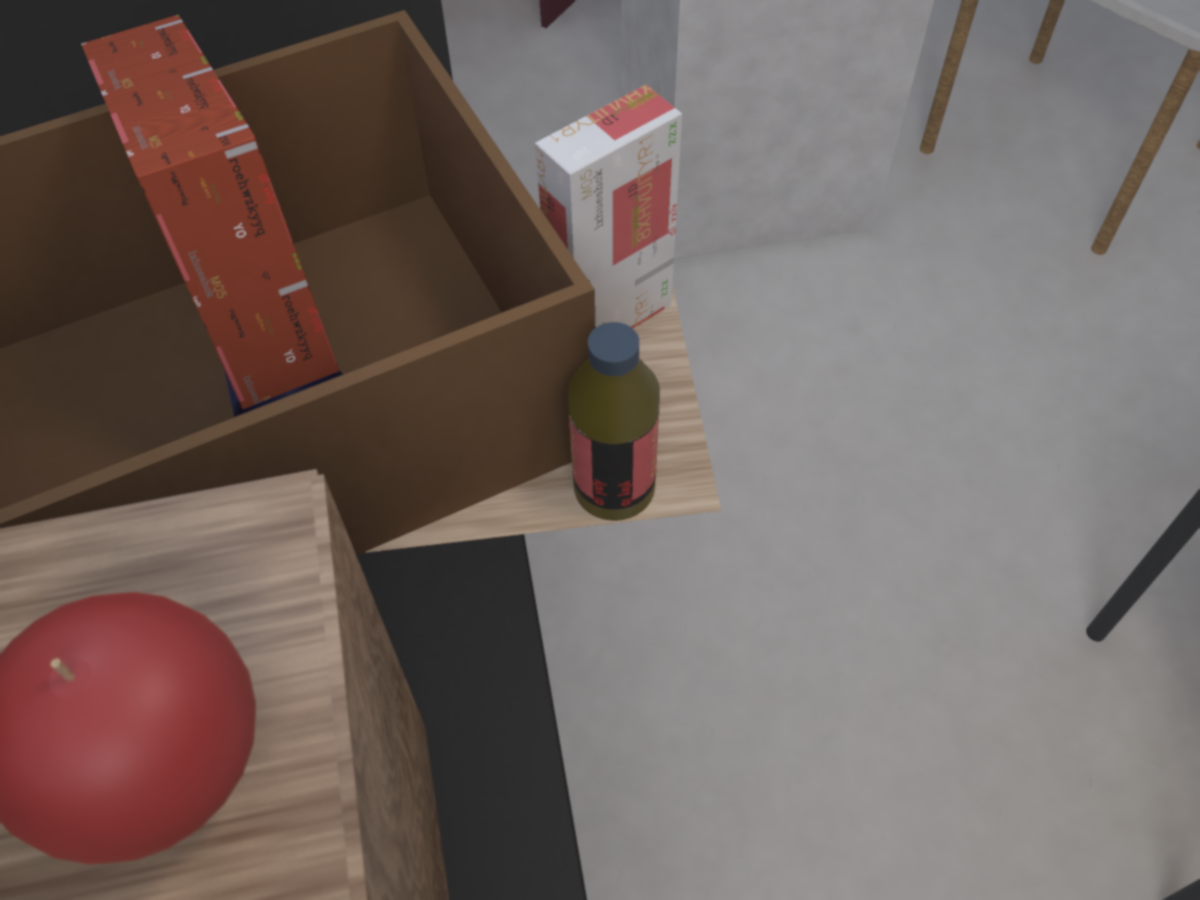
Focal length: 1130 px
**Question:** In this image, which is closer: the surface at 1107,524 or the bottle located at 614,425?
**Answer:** bottle located at 614,425

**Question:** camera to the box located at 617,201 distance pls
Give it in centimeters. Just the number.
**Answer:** 74.2

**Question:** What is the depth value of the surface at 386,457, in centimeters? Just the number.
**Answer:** 69.1

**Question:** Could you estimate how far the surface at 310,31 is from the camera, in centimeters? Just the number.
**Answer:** 118.7

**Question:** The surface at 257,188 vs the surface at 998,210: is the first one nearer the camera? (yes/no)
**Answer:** yes

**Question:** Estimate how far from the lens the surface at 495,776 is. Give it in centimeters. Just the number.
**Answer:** 67.5

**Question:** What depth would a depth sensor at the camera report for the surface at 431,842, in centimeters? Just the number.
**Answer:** 60.0

